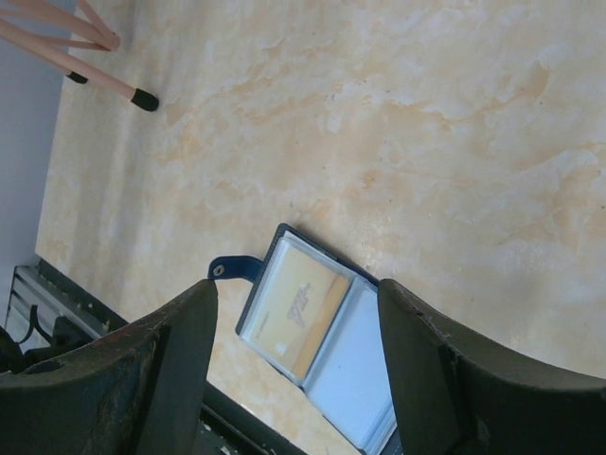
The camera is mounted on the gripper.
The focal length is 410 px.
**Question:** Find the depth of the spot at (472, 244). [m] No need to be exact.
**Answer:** Approximately 0.24 metres.

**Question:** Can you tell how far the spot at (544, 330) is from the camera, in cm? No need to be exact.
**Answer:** Approximately 21 centimetres.

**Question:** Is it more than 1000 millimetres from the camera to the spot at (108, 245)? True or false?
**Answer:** False.

